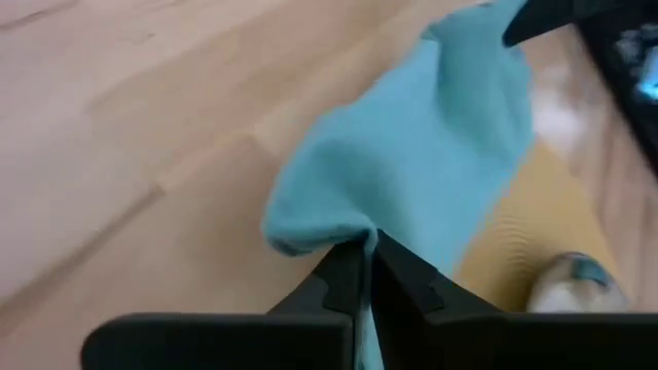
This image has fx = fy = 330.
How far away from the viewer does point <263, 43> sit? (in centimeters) 16.7 cm
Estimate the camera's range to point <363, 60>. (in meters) 0.206 m
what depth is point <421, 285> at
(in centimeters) 6.7 cm
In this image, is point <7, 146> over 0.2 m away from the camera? no
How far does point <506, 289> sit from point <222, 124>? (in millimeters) 214 mm
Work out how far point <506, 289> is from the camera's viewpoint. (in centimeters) 23.1 cm
